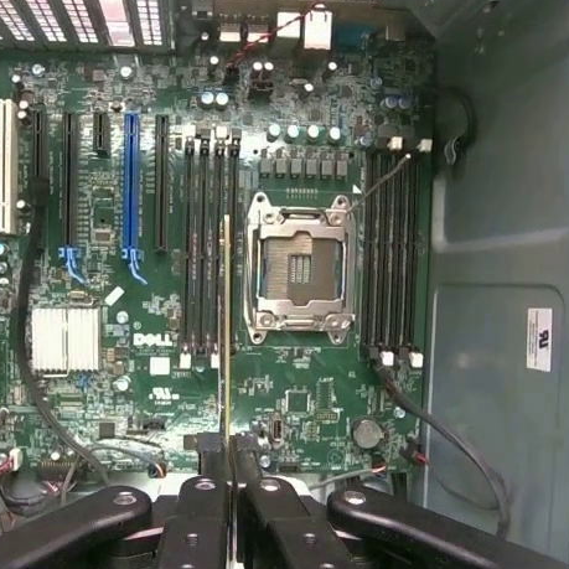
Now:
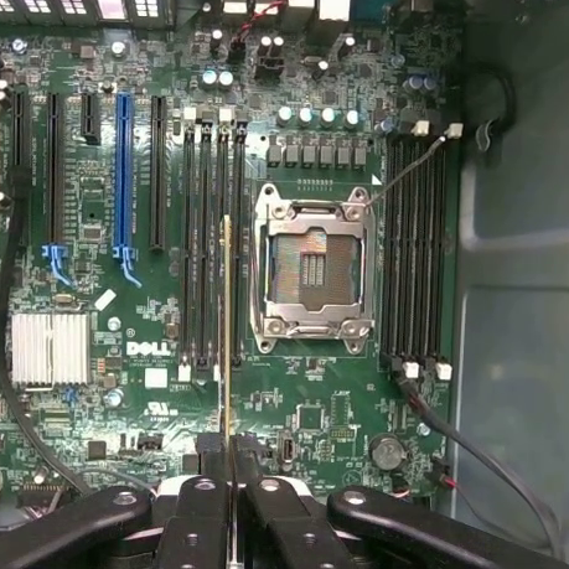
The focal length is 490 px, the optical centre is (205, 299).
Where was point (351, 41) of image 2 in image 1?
[333, 66]
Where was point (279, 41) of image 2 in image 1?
[269, 66]
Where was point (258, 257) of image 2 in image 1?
[251, 258]
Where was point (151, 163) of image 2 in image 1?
[156, 174]
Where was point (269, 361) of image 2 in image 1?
[261, 351]
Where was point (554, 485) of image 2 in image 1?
[505, 455]
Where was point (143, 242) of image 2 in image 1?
[148, 244]
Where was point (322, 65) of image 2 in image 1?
[308, 87]
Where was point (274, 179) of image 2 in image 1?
[265, 188]
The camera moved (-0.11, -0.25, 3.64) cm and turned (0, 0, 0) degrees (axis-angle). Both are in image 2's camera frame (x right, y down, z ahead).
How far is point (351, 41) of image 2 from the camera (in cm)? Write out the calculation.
Same point in image 1: (333, 66)
Lens distortion: small
With the camera's turn undone = (333, 66) rotated by (0, 0, 0) degrees = (333, 66)
Shift in y = 66 - 41 = 25 px
Pixels from centre = 66 - 299 = -233 px
Depth = (focal length · move down - pixels from centre · move ahead) / shift = (490 · (-0.25) - (-233) · 3.64) / 25 = (-122.5 - (-848.12)) / 25 = 725.62 / 25 = 29.0 cm
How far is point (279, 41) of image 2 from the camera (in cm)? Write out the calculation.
Same point in image 1: (269, 66)
Lens distortion: small
With the camera's turn undone = (269, 66) rotated by (0, 0, 0) degrees = (269, 66)
Shift in y = 66 - 41 = 25 px
Pixels from centre = 66 - 299 = -233 px
Depth = (focal length · move down - pixels from centre · move ahead) / shift = (490 · (-0.25) - (-233) · 3.64) / 25 = (-122.5 - (-848.12)) / 25 = 725.62 / 25 = 29.0 cm
